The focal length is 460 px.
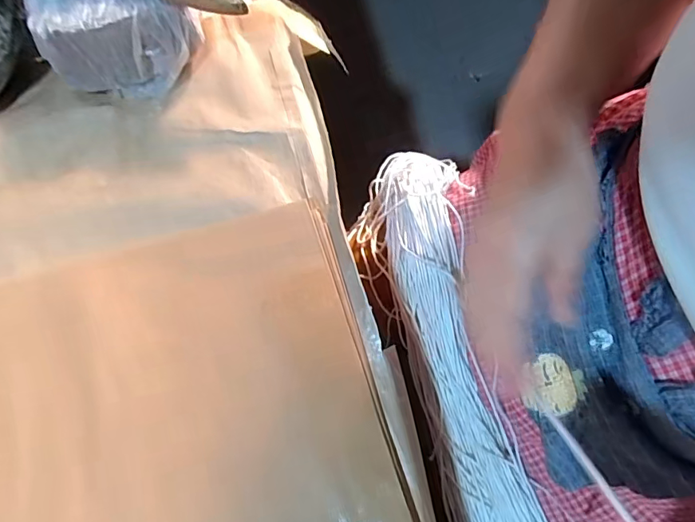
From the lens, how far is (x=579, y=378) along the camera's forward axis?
260 millimetres

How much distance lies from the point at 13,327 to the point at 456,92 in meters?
1.08

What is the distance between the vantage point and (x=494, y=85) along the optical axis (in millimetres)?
1159

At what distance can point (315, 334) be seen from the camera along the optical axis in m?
0.33

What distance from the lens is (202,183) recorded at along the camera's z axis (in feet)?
1.27

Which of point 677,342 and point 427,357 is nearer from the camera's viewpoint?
point 677,342

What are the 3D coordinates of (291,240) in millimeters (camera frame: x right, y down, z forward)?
(-39, -13, 351)

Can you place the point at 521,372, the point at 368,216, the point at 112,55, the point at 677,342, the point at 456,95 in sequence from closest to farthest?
the point at 677,342 → the point at 521,372 → the point at 112,55 → the point at 368,216 → the point at 456,95

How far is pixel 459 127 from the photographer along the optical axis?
1.17 metres

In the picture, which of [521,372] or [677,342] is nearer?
[677,342]

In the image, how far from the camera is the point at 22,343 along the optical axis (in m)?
0.32

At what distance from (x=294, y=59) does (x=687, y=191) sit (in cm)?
32.7

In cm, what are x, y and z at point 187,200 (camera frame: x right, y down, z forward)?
(-12.2, -4.4, 38.4)

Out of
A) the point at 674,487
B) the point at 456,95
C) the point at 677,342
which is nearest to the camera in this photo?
the point at 677,342

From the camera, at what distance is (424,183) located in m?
0.45

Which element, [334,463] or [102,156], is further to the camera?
[102,156]

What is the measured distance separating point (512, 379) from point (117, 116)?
38.1 cm

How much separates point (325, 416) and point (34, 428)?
18.2cm

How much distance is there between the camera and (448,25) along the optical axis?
4.189 ft

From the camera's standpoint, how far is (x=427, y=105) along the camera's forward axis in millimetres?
1165

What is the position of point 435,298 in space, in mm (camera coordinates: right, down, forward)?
(83, 36, 421)

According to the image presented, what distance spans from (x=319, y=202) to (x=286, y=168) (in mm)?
41

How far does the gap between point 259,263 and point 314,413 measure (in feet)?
0.37
